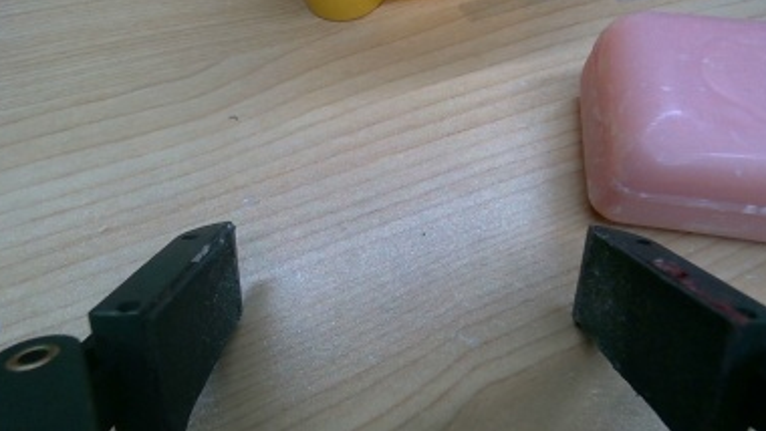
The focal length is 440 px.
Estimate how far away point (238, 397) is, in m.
0.093
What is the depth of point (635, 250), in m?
0.075
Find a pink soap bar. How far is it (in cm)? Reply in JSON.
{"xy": [686, 77], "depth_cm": 9.9}
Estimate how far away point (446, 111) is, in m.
0.131
